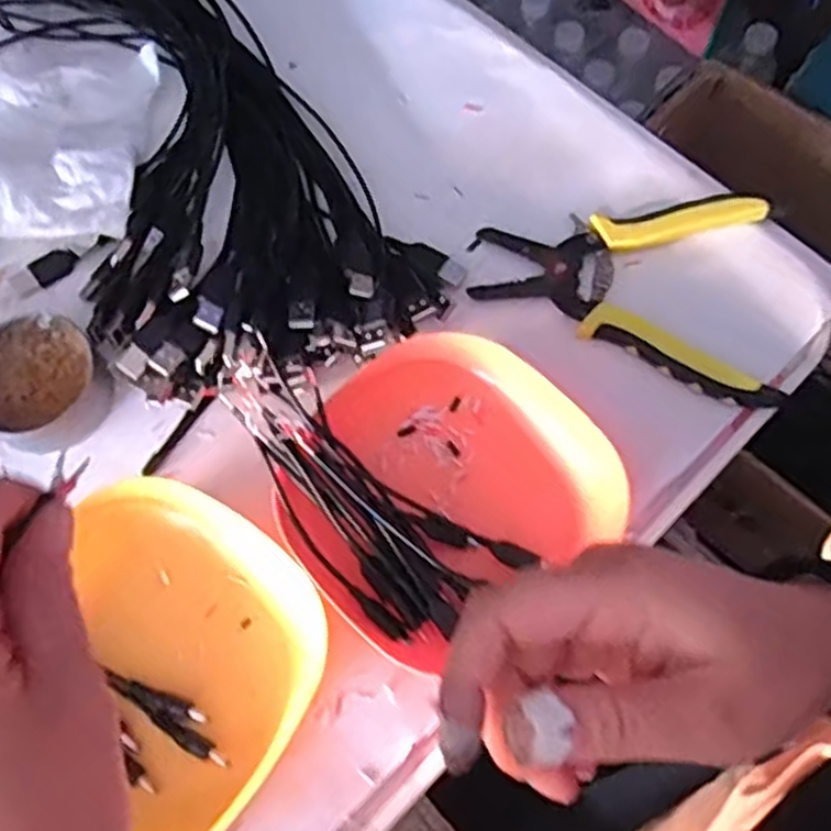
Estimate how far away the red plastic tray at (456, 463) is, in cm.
38.1
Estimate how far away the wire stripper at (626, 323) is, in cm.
42.9
